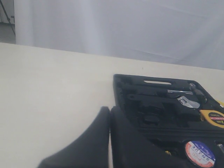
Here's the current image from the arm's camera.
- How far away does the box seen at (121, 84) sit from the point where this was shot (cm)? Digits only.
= 48.1
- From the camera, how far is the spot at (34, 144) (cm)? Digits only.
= 30.2
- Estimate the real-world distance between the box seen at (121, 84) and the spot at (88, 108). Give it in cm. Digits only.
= 12.0
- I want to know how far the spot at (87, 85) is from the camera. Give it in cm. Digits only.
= 48.7
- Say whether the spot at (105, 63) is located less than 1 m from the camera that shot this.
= yes
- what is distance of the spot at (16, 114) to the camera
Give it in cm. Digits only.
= 35.4
